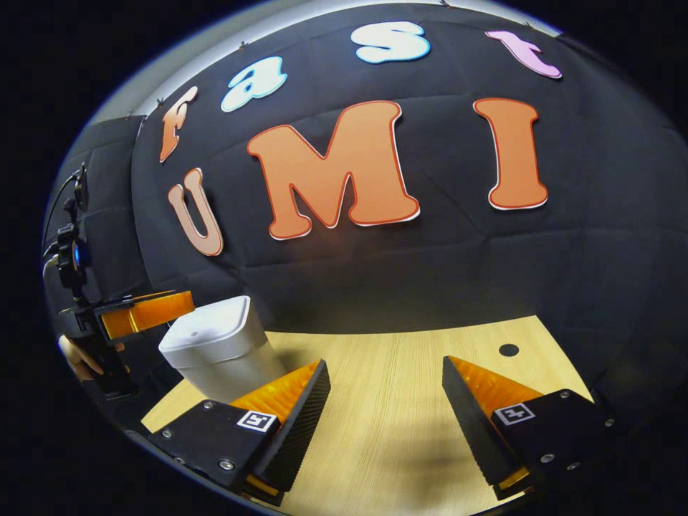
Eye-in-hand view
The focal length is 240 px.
- Which is nearest the camera out of pixel 303,387 and pixel 236,405?
Options: pixel 236,405 | pixel 303,387
- pixel 236,405
- What's the depth of pixel 504,406 in this frame?
Options: 30 mm | 62 mm
- 62 mm
- Please identify which of pixel 477,388 and pixel 228,416 is nearest the camera.
Options: pixel 477,388 | pixel 228,416
- pixel 228,416
- Based on this photo, what's the distance between pixel 236,405 and pixel 516,413?
Options: 504 mm | 122 mm | 248 mm
- 122 mm
- Which has the larger distance to the camera, pixel 516,413 or pixel 294,390?
Options: pixel 516,413 | pixel 294,390
- pixel 294,390
- Judging from the image, how far is pixel 504,406 from pixel 228,416?
Options: 71 mm | 117 mm
- 117 mm
